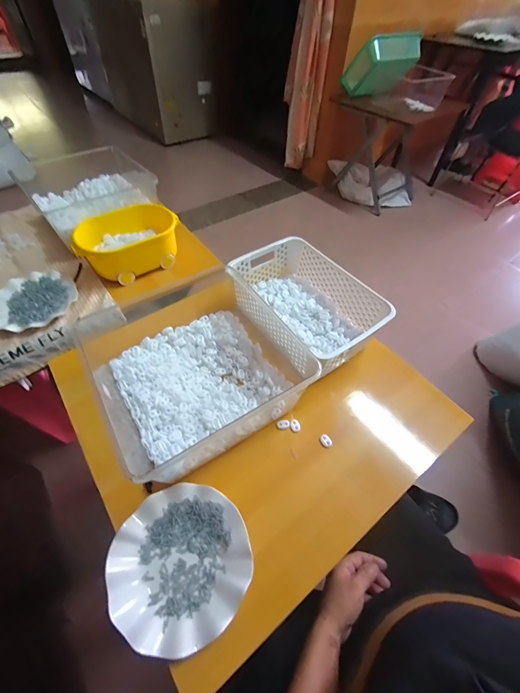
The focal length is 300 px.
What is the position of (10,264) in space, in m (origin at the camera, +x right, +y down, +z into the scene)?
(-0.650, -0.213, 0.782)

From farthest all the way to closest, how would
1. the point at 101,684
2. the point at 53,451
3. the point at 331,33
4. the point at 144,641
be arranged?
the point at 331,33
the point at 53,451
the point at 101,684
the point at 144,641

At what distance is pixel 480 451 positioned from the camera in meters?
1.019

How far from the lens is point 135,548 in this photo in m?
0.418

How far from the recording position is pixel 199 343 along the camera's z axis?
601 mm

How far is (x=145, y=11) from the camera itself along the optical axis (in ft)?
6.264

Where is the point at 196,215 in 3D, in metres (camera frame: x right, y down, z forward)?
(-0.397, -0.823, 1.880)

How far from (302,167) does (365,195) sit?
21.05 inches

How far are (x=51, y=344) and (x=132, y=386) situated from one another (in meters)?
0.263

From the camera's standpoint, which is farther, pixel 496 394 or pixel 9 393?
pixel 496 394

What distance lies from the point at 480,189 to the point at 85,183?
2.340 metres

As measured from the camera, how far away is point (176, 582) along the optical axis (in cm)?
40.2

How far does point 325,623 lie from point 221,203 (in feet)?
6.483

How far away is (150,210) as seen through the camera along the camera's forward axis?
2.702 ft

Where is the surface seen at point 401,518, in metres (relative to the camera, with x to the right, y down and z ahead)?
(0.258, 0.314, 0.548)

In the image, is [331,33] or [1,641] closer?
[1,641]

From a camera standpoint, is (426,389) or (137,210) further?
(137,210)

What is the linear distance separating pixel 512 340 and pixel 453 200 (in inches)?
54.59

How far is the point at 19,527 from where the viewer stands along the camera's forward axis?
786mm

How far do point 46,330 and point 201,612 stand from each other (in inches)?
23.47

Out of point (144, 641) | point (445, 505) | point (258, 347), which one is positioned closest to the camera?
point (144, 641)

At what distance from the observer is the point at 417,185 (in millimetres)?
1995

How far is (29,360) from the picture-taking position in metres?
0.646
